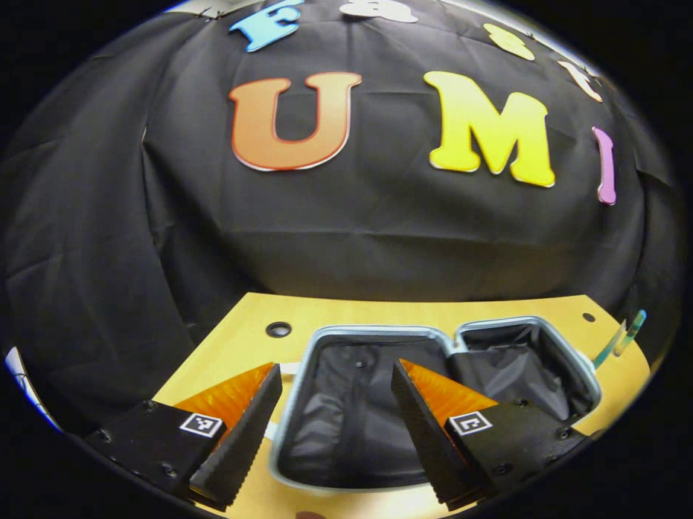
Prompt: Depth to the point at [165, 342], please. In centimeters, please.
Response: 43.3 centimeters

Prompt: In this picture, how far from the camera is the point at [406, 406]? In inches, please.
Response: 3.9 inches

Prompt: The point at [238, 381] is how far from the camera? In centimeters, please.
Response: 10.3 centimeters

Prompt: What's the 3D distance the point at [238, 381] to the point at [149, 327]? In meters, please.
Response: 0.524 meters

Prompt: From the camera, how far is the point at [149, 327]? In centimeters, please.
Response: 40.0 centimeters

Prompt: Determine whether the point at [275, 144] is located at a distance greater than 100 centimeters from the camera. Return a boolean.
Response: false

